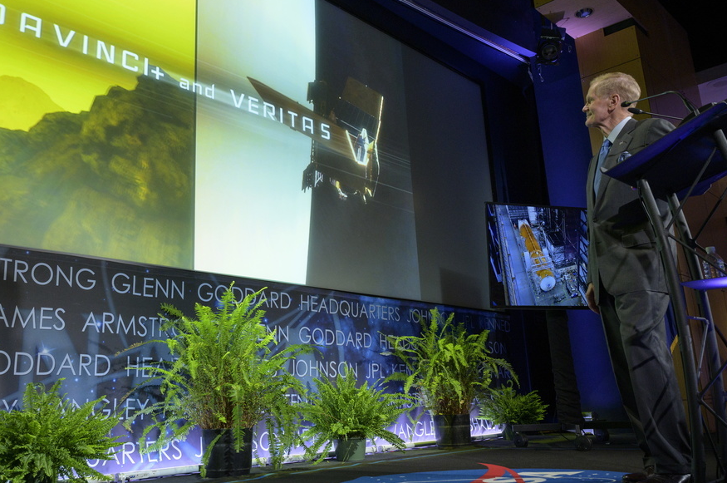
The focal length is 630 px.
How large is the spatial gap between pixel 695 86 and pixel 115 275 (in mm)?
5852

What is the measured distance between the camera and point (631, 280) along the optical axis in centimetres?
206

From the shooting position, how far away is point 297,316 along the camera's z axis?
386cm

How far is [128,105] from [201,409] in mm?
1632

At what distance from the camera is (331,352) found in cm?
404

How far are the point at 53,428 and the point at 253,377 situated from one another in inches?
36.3

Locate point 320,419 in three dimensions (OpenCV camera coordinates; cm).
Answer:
(-24, 98, 348)

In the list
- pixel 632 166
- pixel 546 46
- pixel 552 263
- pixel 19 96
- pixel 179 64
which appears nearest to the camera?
pixel 632 166

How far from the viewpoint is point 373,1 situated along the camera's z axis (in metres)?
5.28

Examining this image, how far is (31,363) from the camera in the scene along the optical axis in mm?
2642

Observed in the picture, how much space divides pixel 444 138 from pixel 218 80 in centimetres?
250

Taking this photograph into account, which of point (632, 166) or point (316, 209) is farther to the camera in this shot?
point (316, 209)

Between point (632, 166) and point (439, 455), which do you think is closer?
point (632, 166)

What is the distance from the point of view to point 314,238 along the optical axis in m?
4.19

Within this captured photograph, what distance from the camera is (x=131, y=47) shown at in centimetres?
342

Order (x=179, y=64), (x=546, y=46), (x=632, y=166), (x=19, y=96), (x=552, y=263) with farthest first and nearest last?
(x=546, y=46), (x=552, y=263), (x=179, y=64), (x=19, y=96), (x=632, y=166)

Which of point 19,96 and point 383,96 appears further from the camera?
point 383,96

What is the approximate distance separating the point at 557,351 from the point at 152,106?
10.7 feet

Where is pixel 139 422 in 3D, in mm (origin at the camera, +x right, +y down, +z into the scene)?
(-1043, 844, 2943)

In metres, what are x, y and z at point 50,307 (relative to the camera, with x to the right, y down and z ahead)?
(-1.37, 0.29, 2.76)

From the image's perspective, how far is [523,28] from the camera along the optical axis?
5948mm

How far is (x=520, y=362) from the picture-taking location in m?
5.82

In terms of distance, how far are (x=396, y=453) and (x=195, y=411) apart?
4.84 ft
